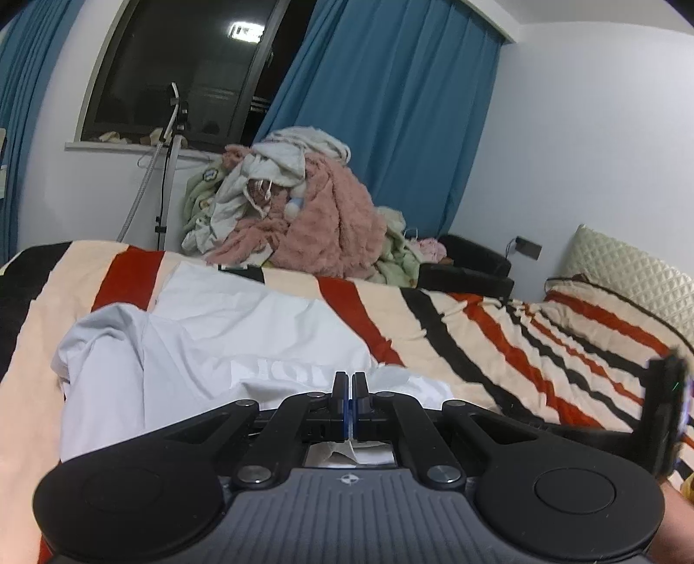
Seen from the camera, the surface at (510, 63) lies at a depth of 1646 millimetres.
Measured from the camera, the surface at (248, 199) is 1136 millimetres away.
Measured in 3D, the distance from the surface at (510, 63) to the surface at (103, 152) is 2657 millimetres.
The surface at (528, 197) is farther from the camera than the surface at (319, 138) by 336 millimetres.
